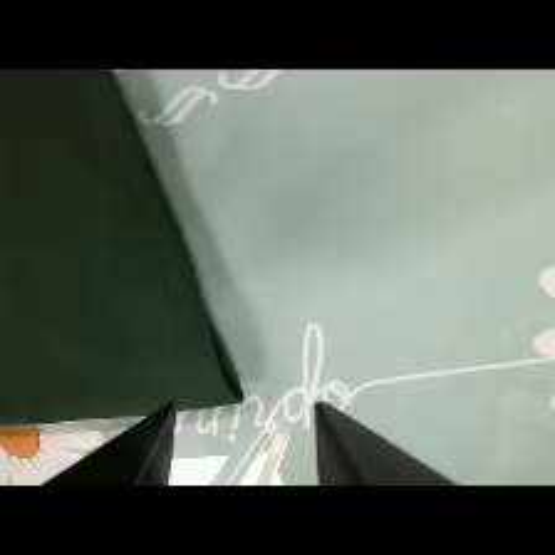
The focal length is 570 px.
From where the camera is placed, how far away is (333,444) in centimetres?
17.0

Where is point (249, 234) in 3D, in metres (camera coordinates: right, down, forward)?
(0.003, -0.029, 0.219)

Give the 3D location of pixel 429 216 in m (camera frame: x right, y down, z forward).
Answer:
(0.064, -0.031, 0.191)

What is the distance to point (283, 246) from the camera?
215 mm

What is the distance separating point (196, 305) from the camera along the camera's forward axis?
9.21 inches

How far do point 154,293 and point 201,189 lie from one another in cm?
4.8

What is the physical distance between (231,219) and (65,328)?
101mm

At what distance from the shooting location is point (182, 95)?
210mm

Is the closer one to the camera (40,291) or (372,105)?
(372,105)

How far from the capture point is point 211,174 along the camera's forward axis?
217 millimetres

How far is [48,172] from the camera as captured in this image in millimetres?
237

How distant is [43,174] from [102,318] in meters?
0.066

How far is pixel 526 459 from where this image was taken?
8.12 inches

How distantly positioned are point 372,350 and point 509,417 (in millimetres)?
53

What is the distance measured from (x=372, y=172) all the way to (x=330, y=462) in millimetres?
97

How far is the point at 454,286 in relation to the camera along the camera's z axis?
19.6 centimetres

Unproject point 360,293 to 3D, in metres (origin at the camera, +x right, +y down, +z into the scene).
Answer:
(0.044, -0.005, 0.210)

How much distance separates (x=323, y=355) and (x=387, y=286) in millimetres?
39

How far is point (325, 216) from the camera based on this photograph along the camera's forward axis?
0.205 m
